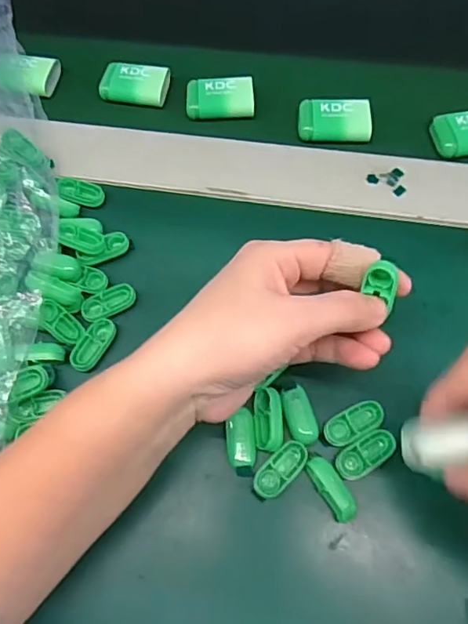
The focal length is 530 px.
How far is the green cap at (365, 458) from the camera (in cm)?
28.6
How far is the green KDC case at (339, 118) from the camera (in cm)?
38.8
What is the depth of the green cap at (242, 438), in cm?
29.1
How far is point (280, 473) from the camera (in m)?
0.280
